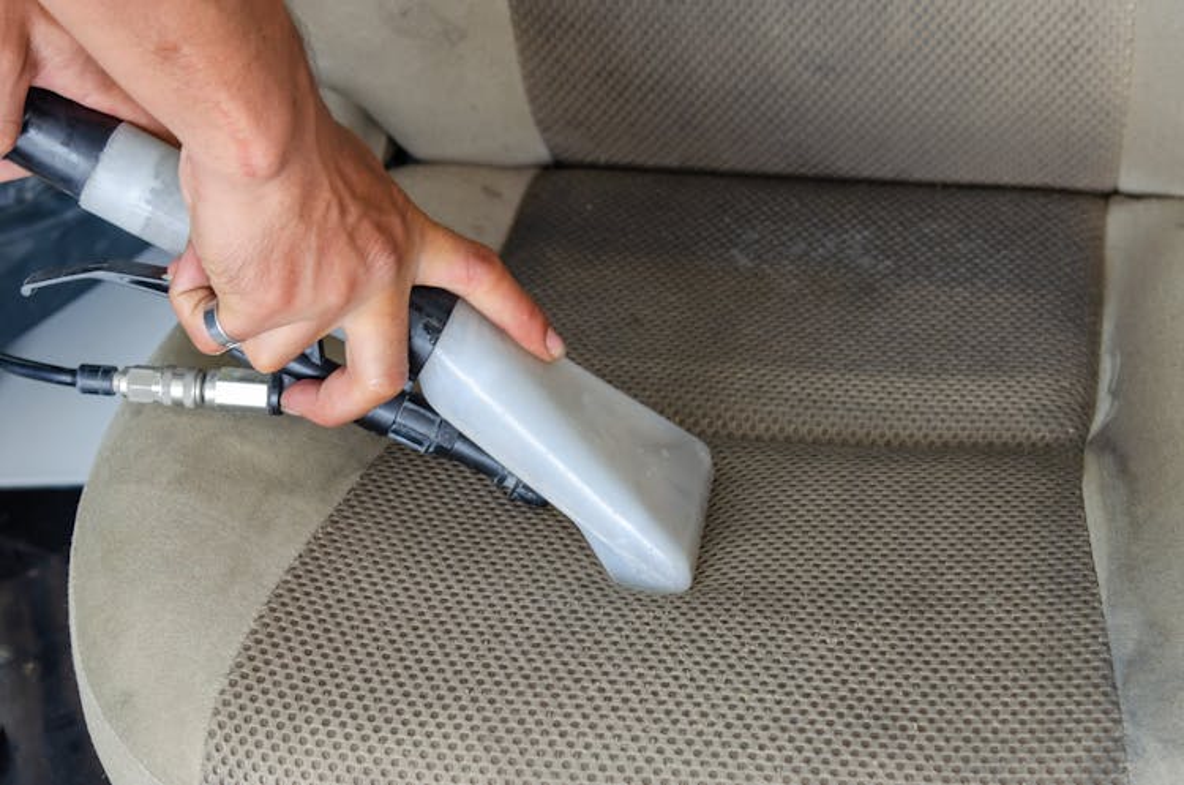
Prompt: Could you check which is nearer to the camera, the metal quick-connect coupler or the spot at pixel column 97, row 311?
Response: the metal quick-connect coupler

Prompt: How far away from the viewer does the upholstery cleaning tool sit in centimeters? Roughly is fine.
Response: 86 cm

Prompt: Say how much deeper the spot at pixel column 1101, row 446 sits than the spot at pixel column 204, row 179. (Unit: centimeters) Roughly is fine.
Response: 21 cm

Prompt: Please tell me the depth of the spot at pixel column 56, row 245 as seen from the camera. (Unit: centimeters) Roughly is fine.
Response: 127 cm

Prompt: Find the real distance, not the image one, between the upholstery cleaning tool at column 450, row 365 and the metal quick-connect coupler at column 201, row 387. (Unit: centimeters) Roughly is fine.
Response: 14 cm

